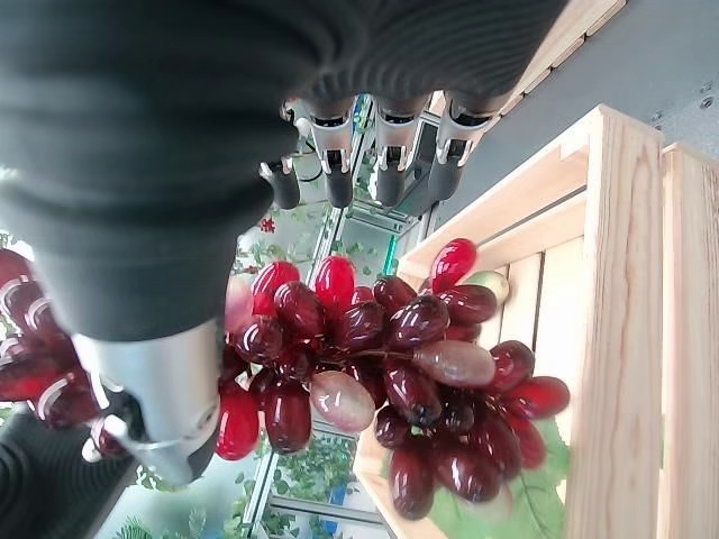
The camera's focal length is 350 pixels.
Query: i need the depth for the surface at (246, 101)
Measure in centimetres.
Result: 5.1 centimetres.
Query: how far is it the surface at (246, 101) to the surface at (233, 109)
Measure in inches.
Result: 0.1 inches.
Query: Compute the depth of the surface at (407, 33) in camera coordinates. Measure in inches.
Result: 2.6 inches.
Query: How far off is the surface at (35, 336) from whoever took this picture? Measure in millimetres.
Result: 137 millimetres.
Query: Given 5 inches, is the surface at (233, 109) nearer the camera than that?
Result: Yes.
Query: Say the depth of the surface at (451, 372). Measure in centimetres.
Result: 11.5 centimetres.
